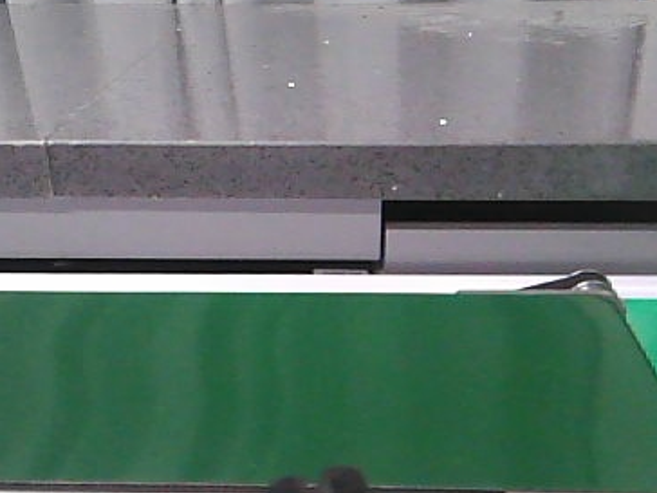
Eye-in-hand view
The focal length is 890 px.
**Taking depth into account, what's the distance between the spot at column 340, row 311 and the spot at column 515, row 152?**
Close to 21.5cm.

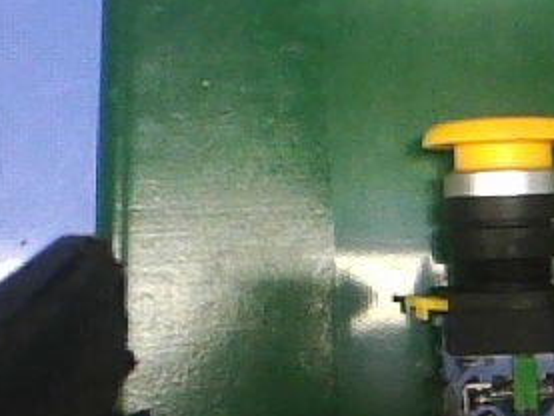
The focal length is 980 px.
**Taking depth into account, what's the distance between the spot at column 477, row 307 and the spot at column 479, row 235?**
Close to 1.6cm.

